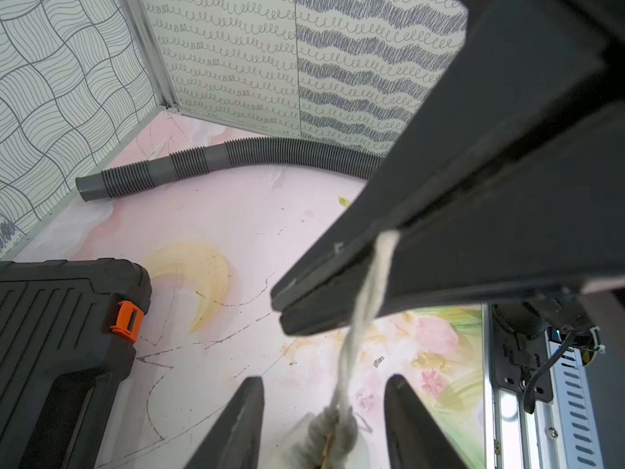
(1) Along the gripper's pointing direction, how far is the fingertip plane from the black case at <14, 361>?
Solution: Roughly 6.3 inches.
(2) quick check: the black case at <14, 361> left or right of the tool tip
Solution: Left.
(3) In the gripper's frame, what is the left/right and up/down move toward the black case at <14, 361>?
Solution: 12.8 inches to the left, then 7.1 inches down.
